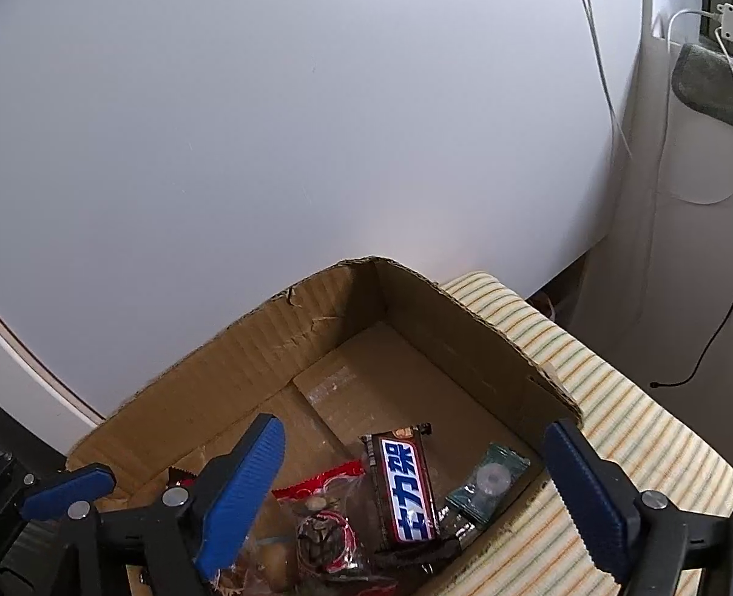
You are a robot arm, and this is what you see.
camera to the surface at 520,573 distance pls 5.3 inches.
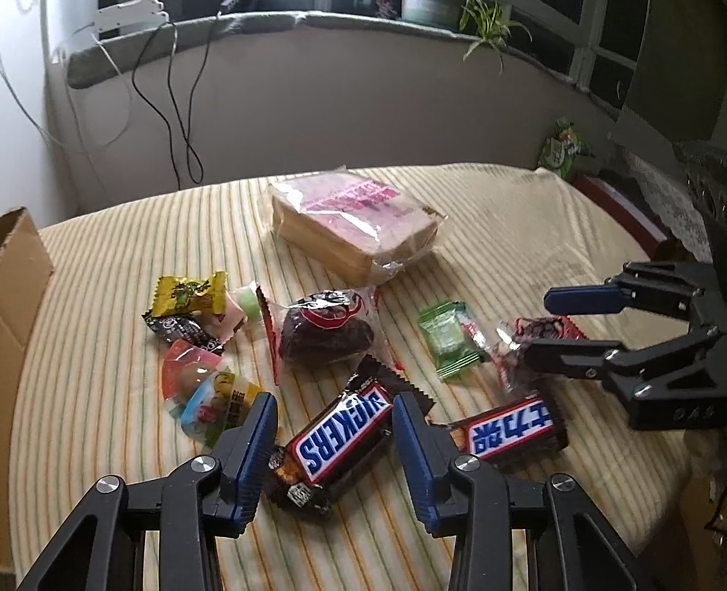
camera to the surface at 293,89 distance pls 19.8 inches.
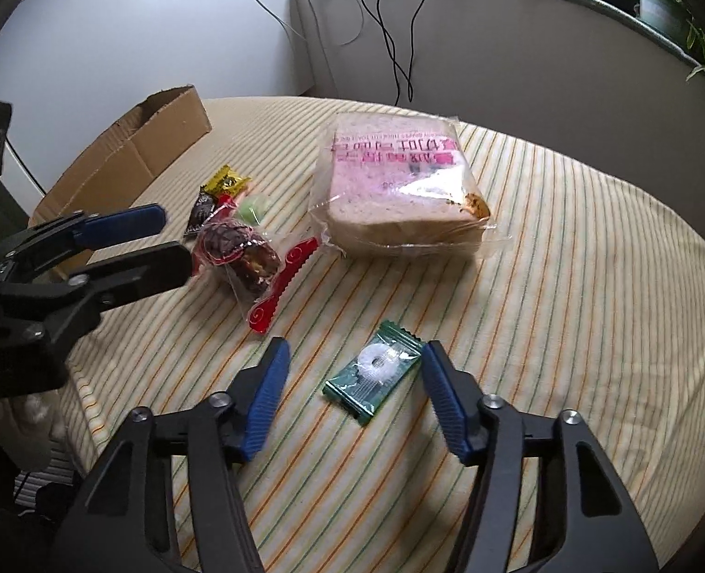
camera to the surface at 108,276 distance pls 2.9 inches.
